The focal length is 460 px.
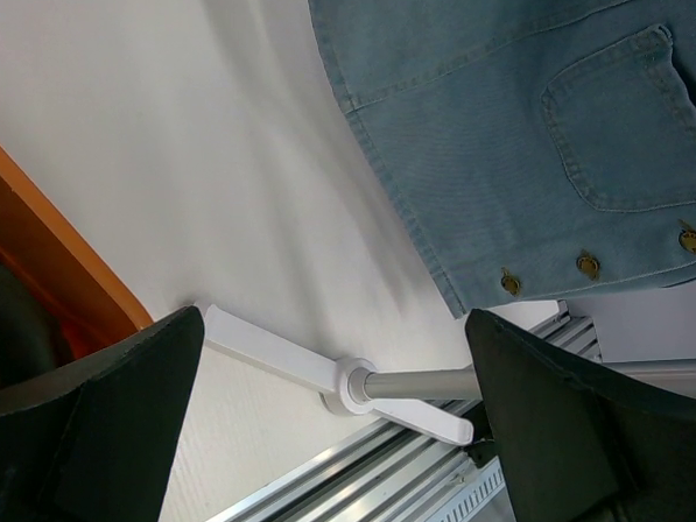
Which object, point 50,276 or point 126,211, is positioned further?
point 126,211

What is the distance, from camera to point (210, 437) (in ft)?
1.27

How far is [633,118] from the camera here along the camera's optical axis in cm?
31.9

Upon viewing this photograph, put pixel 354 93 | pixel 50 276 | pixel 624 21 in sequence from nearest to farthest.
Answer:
pixel 50 276 < pixel 624 21 < pixel 354 93

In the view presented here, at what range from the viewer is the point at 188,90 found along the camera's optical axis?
42.4 centimetres

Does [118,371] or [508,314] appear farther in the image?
[508,314]

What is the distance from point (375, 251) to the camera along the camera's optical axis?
53.9cm

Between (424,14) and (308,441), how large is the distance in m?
0.41

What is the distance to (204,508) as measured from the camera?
0.38 m

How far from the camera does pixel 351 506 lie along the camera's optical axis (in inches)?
18.24

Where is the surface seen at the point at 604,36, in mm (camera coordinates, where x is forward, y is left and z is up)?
(320, -182, 159)

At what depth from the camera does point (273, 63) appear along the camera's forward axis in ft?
1.60

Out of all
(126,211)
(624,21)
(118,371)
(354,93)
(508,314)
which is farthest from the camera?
(508,314)

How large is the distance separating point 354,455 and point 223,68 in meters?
0.42

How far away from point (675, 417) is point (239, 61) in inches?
19.14

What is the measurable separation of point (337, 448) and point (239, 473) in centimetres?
10.8

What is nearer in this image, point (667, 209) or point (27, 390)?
point (27, 390)

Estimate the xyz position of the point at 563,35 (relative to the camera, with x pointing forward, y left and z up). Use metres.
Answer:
(0.343, -0.164, 0.172)

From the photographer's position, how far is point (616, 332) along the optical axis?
2.643 feet

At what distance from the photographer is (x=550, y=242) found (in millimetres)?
395

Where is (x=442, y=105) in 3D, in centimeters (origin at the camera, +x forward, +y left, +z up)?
(41.9, -8.7, 14.4)

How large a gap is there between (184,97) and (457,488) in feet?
1.77

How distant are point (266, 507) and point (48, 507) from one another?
385 mm
